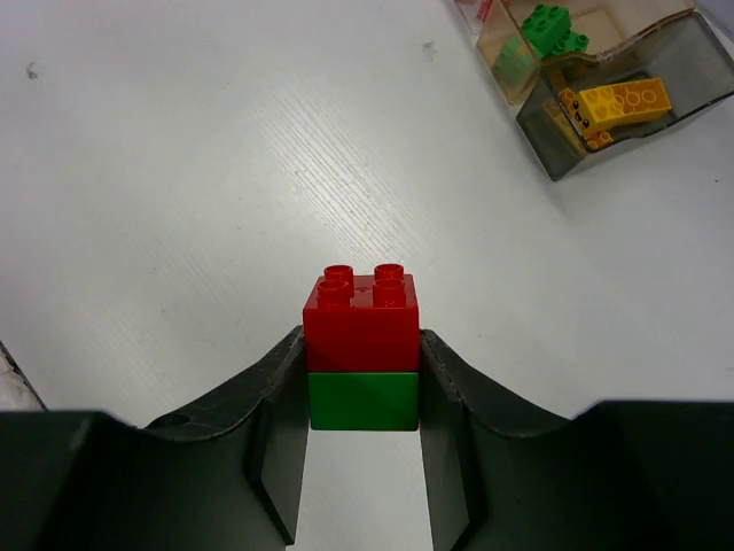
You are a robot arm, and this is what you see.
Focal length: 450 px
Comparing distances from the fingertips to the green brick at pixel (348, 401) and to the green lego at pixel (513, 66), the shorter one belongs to the green brick.
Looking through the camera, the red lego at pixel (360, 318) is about 0.122 meters away.
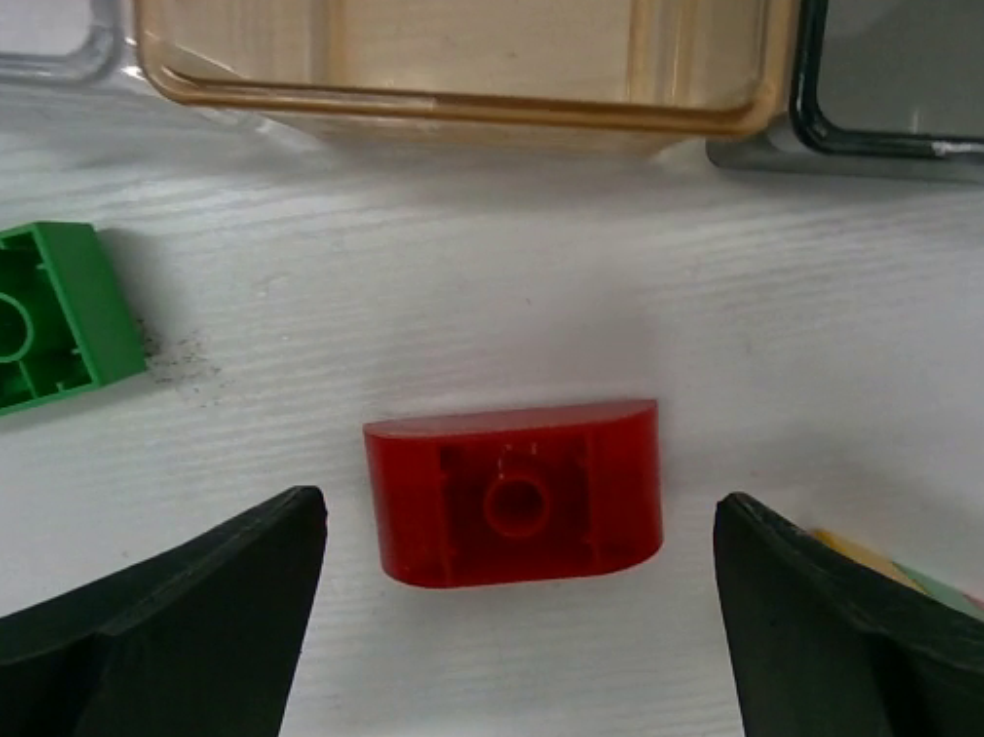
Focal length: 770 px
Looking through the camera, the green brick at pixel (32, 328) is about 0.137 meters away.
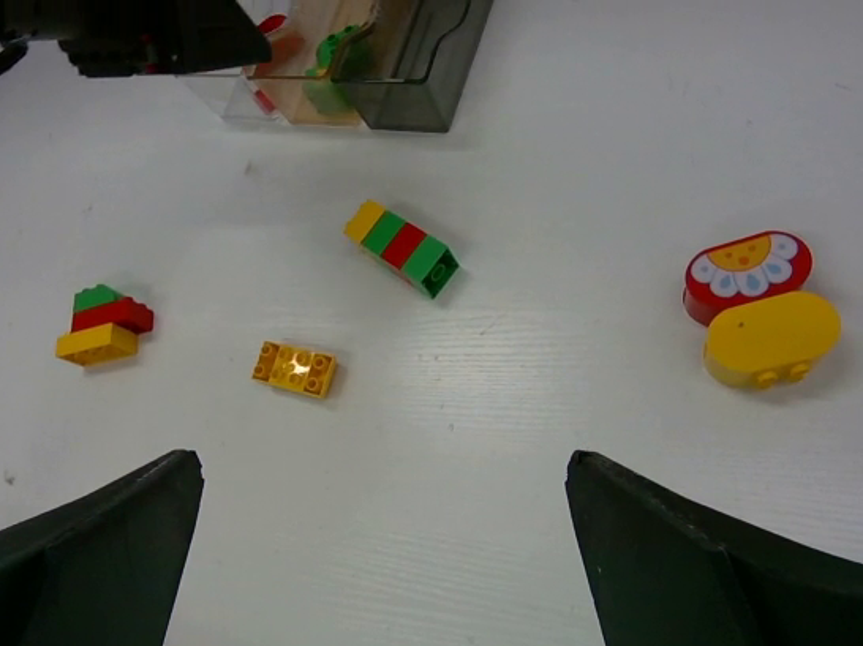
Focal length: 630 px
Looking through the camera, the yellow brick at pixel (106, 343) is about 0.519 meters away.
